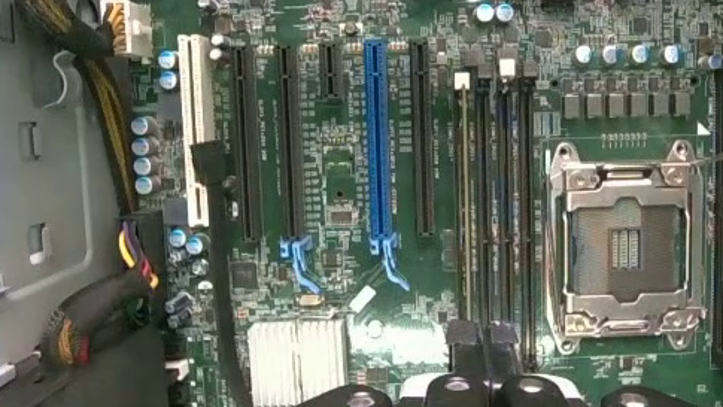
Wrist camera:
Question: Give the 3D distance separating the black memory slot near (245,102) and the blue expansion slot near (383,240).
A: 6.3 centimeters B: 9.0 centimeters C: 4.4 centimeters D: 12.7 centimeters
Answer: B: 9.0 centimeters

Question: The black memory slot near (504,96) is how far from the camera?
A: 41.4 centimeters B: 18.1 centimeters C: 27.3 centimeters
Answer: C: 27.3 centimeters

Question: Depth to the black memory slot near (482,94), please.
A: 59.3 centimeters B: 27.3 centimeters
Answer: B: 27.3 centimeters

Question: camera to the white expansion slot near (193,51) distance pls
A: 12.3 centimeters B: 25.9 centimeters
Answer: B: 25.9 centimeters

